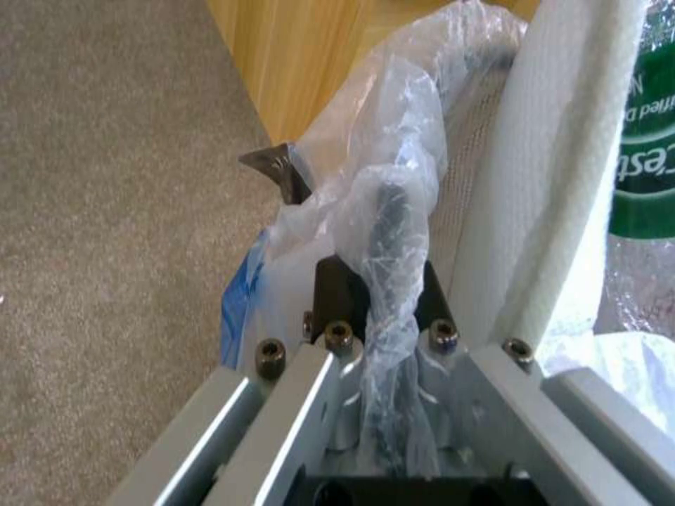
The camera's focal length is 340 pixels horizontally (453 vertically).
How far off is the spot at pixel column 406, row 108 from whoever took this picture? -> About 0.130m
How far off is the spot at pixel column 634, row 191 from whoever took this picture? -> About 0.150m
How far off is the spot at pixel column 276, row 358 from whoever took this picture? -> About 0.094m
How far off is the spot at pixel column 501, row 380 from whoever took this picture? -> About 0.079m
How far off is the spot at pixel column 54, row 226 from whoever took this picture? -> About 0.395m
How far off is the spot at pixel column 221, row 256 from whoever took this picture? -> About 0.439m
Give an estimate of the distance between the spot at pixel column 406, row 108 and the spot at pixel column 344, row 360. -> About 0.077m
